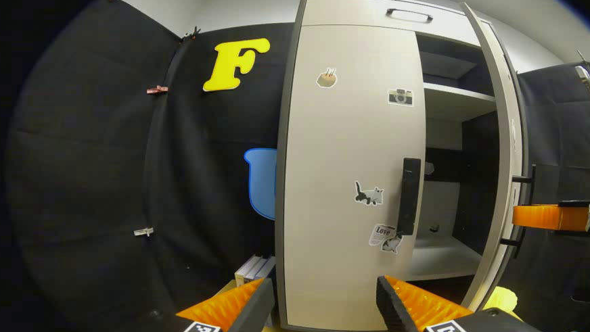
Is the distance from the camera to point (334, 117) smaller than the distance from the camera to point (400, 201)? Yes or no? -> no
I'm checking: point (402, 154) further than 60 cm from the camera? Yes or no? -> no
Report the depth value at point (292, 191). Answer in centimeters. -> Roughly 37.8 cm.
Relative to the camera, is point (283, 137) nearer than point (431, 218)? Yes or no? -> yes
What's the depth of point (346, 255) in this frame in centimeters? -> About 36.0 cm from the camera.
